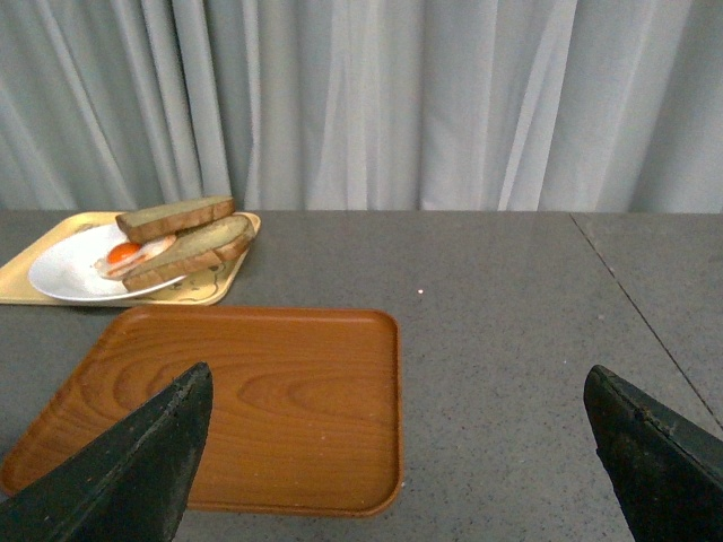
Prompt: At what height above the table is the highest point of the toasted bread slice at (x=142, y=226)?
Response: 8 centimetres

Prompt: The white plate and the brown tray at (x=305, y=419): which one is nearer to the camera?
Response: the brown tray

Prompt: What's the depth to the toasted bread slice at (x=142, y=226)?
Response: 53 centimetres

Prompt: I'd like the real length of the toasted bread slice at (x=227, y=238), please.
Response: 16 centimetres

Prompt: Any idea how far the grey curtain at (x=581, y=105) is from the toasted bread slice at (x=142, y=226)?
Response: 58 centimetres

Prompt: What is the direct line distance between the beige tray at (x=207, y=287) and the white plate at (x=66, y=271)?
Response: 19 centimetres

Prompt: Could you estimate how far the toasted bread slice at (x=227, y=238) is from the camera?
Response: 54 centimetres

